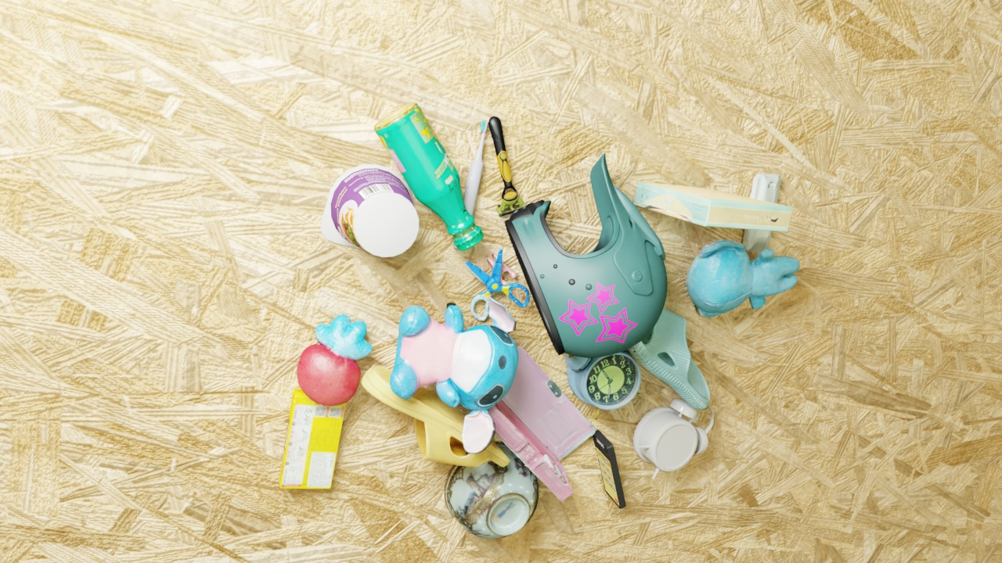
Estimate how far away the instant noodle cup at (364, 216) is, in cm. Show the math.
Edges: (321, 222), (419, 222)
Real size across the view ~ 12.9 cm
Size in pixels = 419 - 321 = 98 px
Focal length ~ 720 px
Depth = focal length * real size / size in pixels = 720 * 12.9 / 98 = 94.8 cm
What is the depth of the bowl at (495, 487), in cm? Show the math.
Edges: (456, 466), (518, 531)
Real size across the view ~ 14.5 cm
Size in pixels = sqrt((518 - 456)**2 + (531 - 466)**2) = 90 px
Depth = focal length * real size / size in pixels = 720 * 14.5 / 90 = 116.0 cm
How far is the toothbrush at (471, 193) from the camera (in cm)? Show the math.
Edges: (485, 120), (461, 250)
Real size across the view ~ 19.0 cm
Size in pixels = sqrt((485 - 461)**2 + (250 - 120)**2) = 132 px
Depth = focal length * real size / size in pixels = 720 * 19.0 / 132 = 103.6 cm
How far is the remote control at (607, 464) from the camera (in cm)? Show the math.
Edges: (601, 432), (618, 507)
Real size across the view ~ 13.4 cm
Size in pixels = sqrt((618 - 601)**2 + (507 - 432)**2) = 77 px
Depth = focal length * real size / size in pixels = 720 * 13.4 / 77 = 125.3 cm
